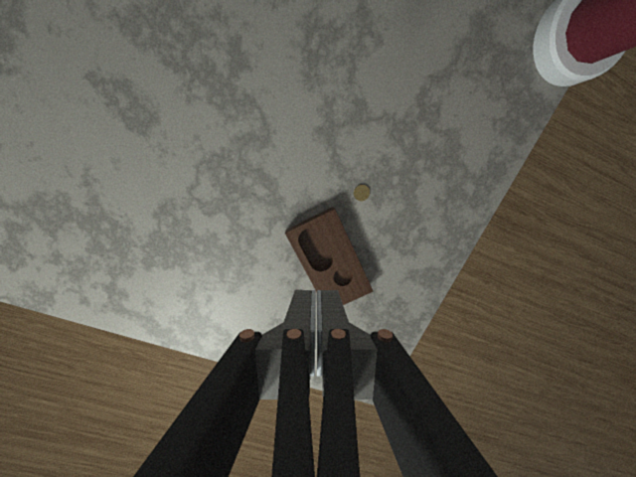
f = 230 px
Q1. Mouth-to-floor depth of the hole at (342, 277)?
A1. 0.8 cm

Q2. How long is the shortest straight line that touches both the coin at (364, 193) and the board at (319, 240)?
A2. 2.8 cm

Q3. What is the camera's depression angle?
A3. 75 degrees

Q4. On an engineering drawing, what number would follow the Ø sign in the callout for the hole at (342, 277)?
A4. 2.4 cm

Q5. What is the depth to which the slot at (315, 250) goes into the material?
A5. 1.4 cm

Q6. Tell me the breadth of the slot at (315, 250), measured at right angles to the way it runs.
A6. 2.9 cm

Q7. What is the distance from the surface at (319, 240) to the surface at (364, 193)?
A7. 7.9 cm

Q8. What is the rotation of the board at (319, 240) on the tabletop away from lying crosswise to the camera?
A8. 64 degrees

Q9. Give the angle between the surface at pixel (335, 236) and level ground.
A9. 0 degrees

